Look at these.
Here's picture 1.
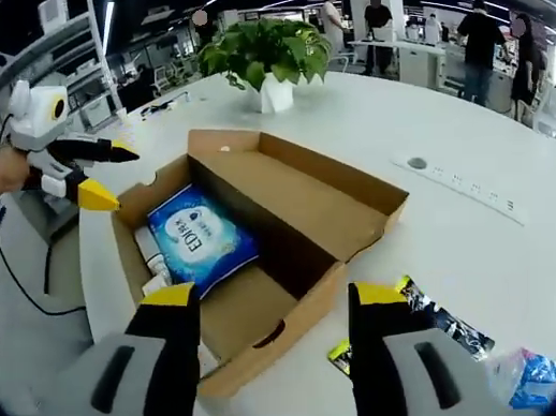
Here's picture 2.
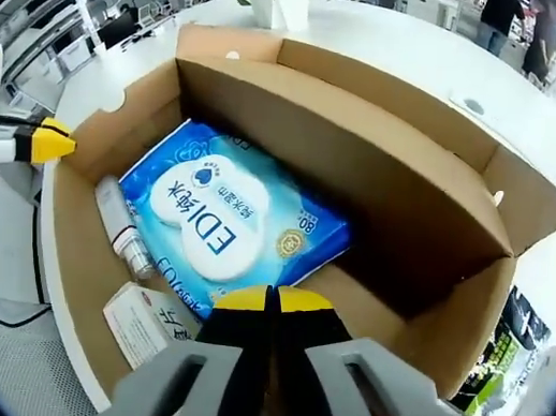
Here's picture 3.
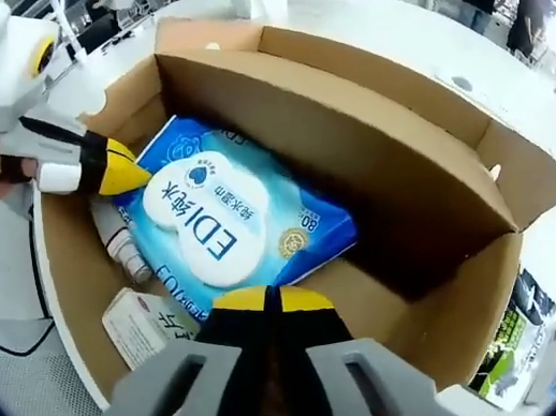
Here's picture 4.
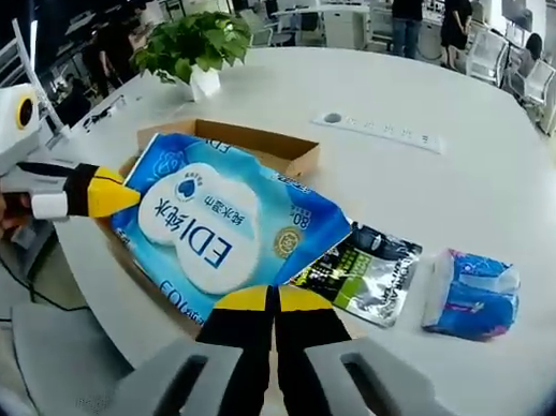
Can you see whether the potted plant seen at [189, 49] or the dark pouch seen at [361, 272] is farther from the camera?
The potted plant.
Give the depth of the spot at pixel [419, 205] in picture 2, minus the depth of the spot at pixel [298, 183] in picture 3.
-55 millimeters.
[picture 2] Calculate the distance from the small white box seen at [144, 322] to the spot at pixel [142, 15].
About 5717 millimeters.
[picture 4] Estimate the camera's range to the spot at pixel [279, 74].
About 670 millimeters.
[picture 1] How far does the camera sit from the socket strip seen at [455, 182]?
About 306 millimeters.
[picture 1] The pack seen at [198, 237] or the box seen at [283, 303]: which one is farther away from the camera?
The pack.
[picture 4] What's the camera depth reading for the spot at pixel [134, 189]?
About 163 millimeters.
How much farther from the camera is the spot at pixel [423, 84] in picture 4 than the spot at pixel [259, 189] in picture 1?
259 millimeters.
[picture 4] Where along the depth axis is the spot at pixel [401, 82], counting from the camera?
About 540 millimeters.
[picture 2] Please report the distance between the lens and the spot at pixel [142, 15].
About 2823 millimeters.
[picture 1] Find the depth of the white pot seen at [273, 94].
About 593 millimeters.
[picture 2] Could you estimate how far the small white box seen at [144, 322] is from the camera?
About 83 millimeters.
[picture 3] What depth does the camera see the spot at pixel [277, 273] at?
About 127 millimeters.
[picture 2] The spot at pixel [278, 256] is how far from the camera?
About 130 millimeters.
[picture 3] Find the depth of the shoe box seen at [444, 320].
About 71 millimeters.
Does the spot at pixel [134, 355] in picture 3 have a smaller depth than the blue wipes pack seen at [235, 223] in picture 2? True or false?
True.
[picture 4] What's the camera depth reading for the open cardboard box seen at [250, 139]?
About 410 millimeters.
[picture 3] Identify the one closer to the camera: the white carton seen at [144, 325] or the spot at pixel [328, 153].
The white carton seen at [144, 325].
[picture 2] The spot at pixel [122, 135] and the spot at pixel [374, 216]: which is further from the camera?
The spot at pixel [122, 135].
